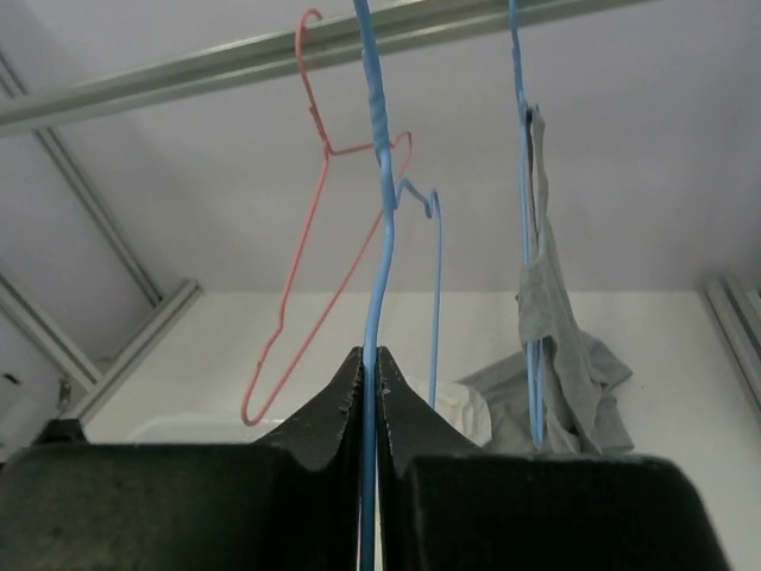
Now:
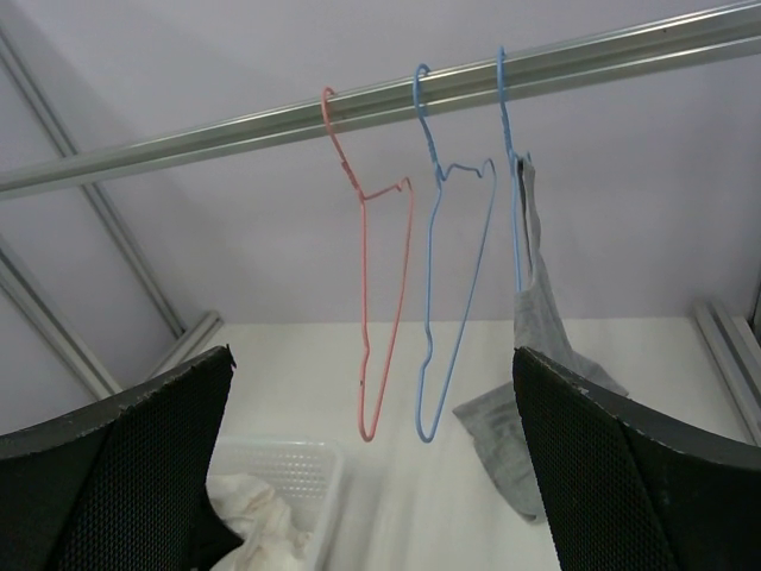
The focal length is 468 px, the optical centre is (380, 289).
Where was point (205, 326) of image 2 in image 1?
[182, 295]
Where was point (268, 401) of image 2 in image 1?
[248, 375]
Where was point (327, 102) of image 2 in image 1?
[305, 30]
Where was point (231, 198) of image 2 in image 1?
[206, 155]
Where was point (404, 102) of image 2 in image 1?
[392, 30]
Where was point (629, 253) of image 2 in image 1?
[639, 222]
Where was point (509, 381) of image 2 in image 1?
[505, 357]
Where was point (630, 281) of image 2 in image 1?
[638, 251]
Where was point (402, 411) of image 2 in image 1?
hidden
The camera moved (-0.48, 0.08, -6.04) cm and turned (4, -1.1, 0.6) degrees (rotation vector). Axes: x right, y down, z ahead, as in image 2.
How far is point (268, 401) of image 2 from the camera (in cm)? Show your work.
In image 1: (248, 375)
Lens distortion: small
Without the rotation = (248, 375) rotated by (-4, 1.1, -0.6) degrees = (257, 410)
Parallax in x = 257 - 268 = -11 px
Pixels from centre = 257 - 380 = -123 px
Depth = (focal length × move right - pixels from centre × move ahead) / parallax = (468 × (-0.48) - (-123) × (-6.04)) / (-11) = (-224.64 - 742.92) / (-11) = -967.56 / (-11) = 88.0 cm
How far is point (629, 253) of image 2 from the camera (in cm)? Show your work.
In image 1: (639, 222)
Lens distortion: small
Without the rotation = (639, 222) rotated by (-4, 1.1, -0.6) degrees = (648, 252)
Parallax in x = 648 - 629 = 19 px
Pixels from centre = 648 - 380 = 268 px
Depth = (focal length × move right - pixels from centre × move ahead) / parallax = (468 × (-0.48) - 268 × (-6.04)) / 19 = (-224.64 - (-1618.72)) / 19 = 1394.08 / 19 = 73.4 cm
